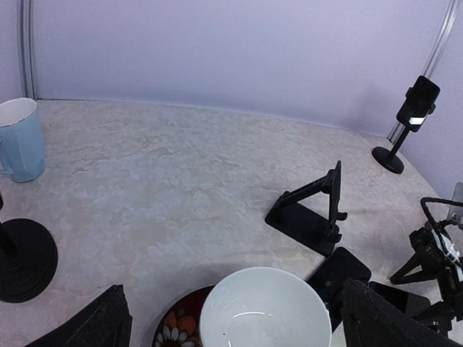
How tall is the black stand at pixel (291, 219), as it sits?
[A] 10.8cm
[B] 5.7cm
[A]
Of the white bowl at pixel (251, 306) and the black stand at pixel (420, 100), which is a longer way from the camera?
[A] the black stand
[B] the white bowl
[A]
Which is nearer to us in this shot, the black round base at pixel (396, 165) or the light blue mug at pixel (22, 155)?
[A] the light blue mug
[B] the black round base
[A]
